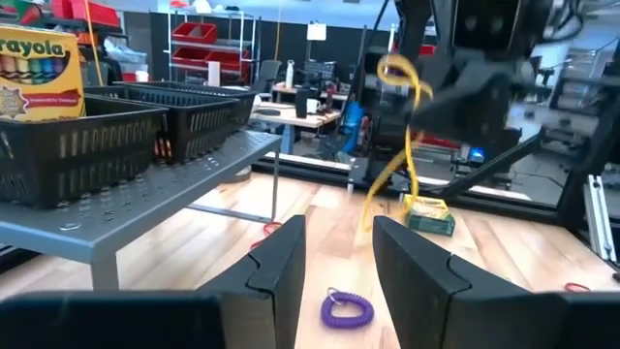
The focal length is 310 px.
how far to strafe and how far to raise or lower to aim at the yellow-green crayon box seen at (42, 90)
Give it in centimetres. 19.9 centimeters to the left and 3.8 centimeters up
Would lining up on the purple coil mean heading right? Answer yes or no. yes
Moving forward 6 centimeters along where it's aimed, does the hand stay short of the yellow-green crayon box seen at (42, 90)? Answer yes or no. yes
Teleop check — nudging the hand 6 centimeters forward, would it still be short of the purple coil? Answer yes or no. yes
